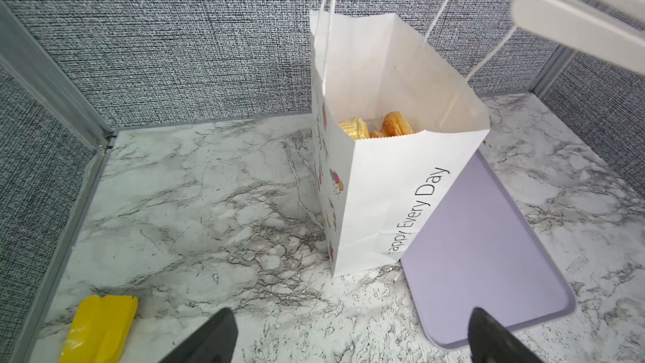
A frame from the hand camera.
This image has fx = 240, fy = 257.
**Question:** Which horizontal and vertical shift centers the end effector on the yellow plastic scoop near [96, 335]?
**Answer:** left by 319 millimetres, down by 203 millimetres

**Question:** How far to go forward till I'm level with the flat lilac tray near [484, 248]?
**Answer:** 269 millimetres

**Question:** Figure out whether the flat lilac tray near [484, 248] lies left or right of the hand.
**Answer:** right

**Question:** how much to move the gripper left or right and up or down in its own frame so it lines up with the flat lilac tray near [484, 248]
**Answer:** right by 245 millimetres, down by 195 millimetres

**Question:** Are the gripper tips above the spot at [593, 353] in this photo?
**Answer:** yes

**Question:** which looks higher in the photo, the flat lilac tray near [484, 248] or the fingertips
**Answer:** the flat lilac tray near [484, 248]

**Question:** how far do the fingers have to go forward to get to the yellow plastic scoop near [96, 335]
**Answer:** 131 millimetres

